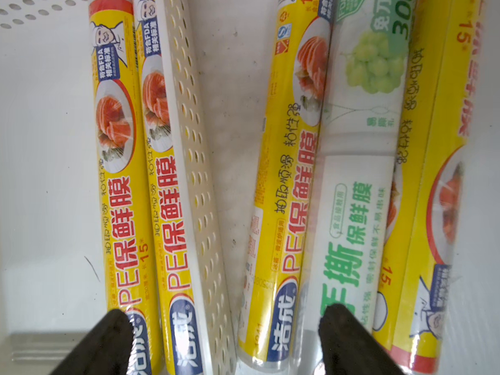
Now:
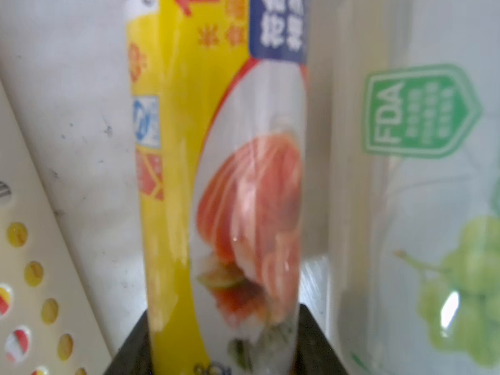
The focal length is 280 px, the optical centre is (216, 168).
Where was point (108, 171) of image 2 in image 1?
[222, 52]
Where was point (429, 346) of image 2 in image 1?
[346, 85]
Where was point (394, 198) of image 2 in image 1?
[340, 31]
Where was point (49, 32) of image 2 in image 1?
out of view
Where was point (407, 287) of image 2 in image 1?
[342, 63]
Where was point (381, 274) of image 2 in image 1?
[333, 63]
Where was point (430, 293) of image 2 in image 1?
[348, 64]
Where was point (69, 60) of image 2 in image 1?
[216, 1]
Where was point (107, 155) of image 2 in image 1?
[223, 44]
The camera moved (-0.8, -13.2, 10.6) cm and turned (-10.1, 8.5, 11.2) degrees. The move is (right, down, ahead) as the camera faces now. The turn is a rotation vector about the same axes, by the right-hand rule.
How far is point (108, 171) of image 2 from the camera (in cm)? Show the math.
Match in image 1: (222, 52)
Lens distortion: small, but non-square pixels can throw off triangulation
Estimated depth ~ 11.4 cm
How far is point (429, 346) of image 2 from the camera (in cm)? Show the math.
Match in image 1: (346, 85)
Lens distortion: small, but non-square pixels can throw off triangulation
Estimated depth ~ 6.7 cm
